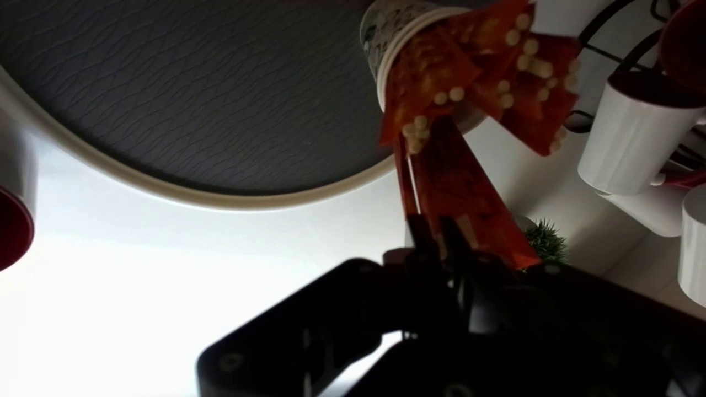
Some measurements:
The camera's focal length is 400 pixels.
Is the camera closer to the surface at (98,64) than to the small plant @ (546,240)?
Yes
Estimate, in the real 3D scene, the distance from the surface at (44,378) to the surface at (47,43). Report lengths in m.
0.427 metres
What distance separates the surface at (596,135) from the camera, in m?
0.430 metres
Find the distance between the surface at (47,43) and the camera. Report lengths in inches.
10.6 inches
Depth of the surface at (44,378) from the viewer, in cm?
49.2 centimetres
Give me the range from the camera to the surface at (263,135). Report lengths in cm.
37.5 centimetres
